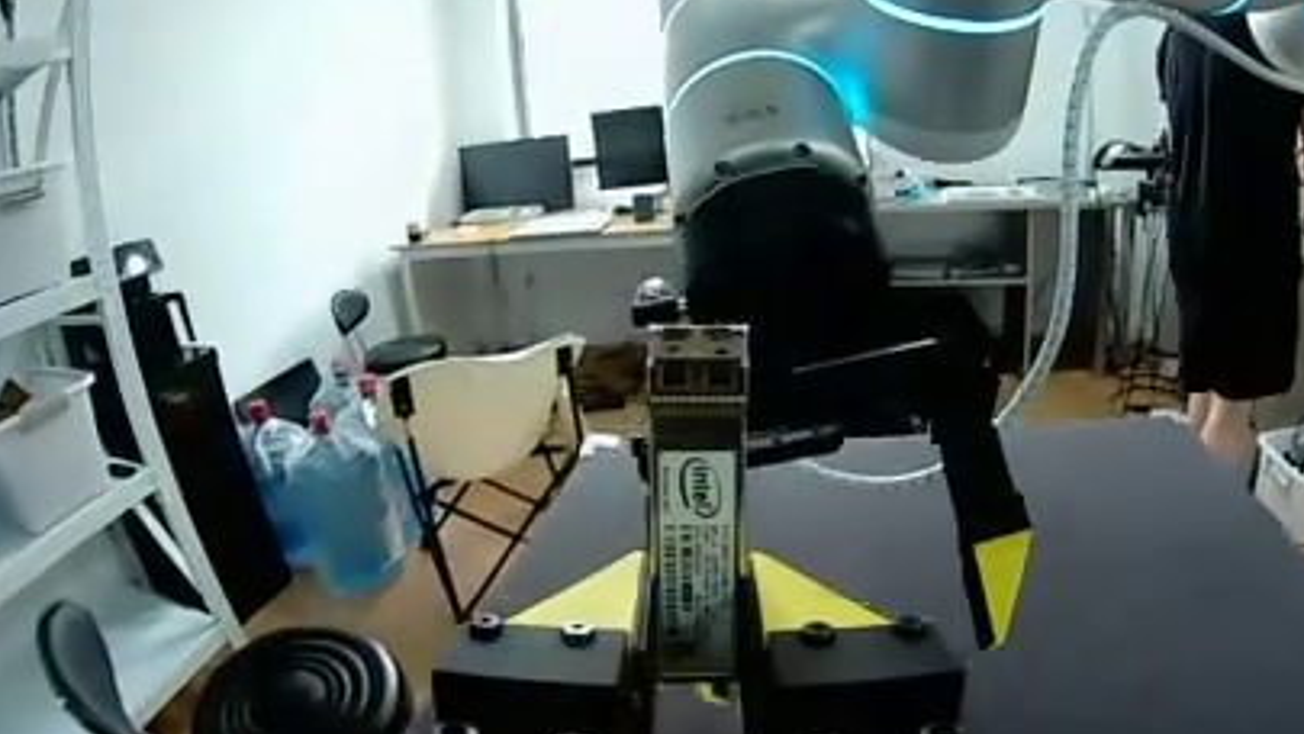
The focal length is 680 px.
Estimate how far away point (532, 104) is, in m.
3.355
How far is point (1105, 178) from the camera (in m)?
2.346
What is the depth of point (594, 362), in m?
3.271
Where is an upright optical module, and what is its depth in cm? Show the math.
Location: (700, 449)
Edge pixels: (647, 500), (741, 503)
Apparent span = sqrt((741 - 647)^2 + (503 - 500)^2) = 94 px
Real span ≈ 1.6 cm
Distance from the camera = focal length * real span / apparent span = 680 * 1.6 / 94 = 11.6 cm
